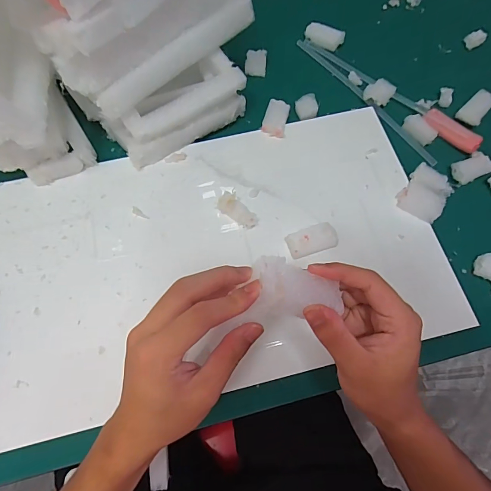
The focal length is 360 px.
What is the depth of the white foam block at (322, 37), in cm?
52.6
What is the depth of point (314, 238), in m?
0.391
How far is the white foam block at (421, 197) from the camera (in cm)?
41.5
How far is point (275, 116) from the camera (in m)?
0.463
